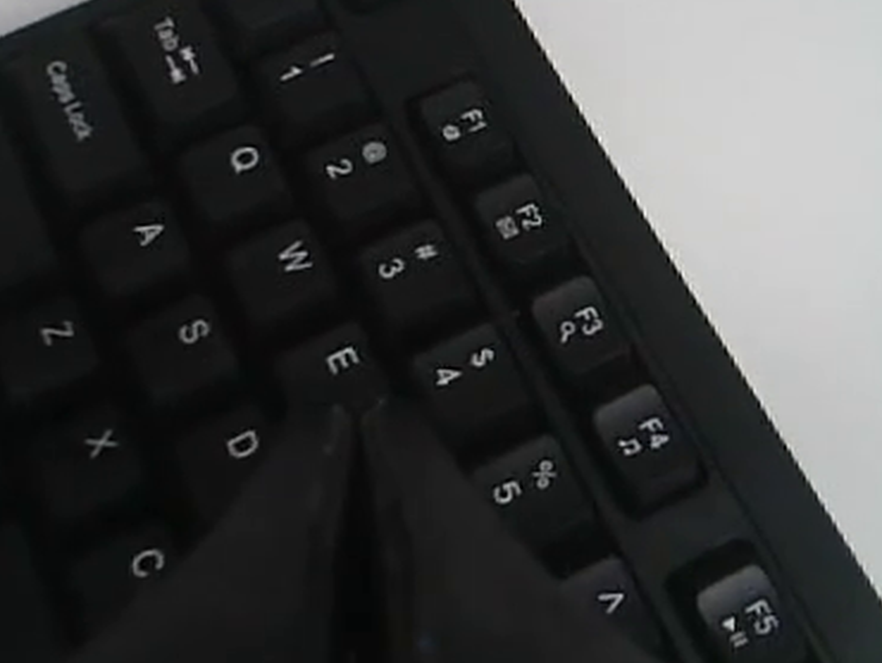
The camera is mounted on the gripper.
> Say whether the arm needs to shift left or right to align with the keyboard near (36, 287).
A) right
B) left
B)
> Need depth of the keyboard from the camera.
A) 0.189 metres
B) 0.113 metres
A)
